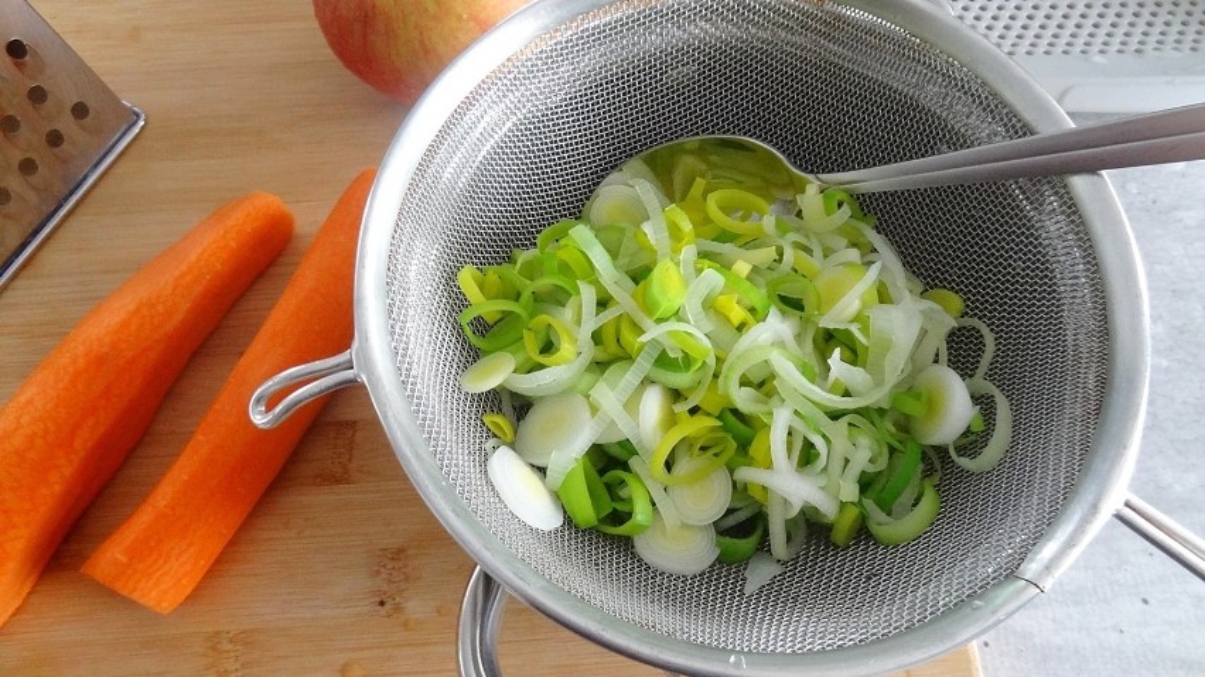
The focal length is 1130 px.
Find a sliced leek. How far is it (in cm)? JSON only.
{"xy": [724, 371], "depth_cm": 29.7}
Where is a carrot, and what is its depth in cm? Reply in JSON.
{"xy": [232, 437], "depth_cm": 32.0}
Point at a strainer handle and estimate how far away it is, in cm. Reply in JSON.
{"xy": [303, 395], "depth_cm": 26.5}
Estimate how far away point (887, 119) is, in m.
0.33
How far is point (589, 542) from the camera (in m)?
0.30
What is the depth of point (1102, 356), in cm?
28.0
